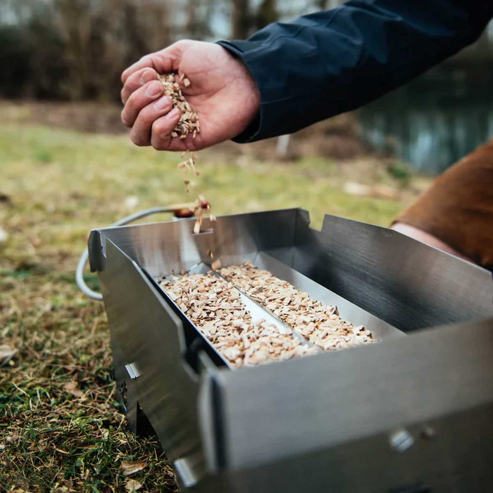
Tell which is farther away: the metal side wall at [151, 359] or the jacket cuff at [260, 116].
the jacket cuff
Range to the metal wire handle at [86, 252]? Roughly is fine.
29 inches
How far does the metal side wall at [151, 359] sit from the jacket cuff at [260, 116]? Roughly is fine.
10 inches
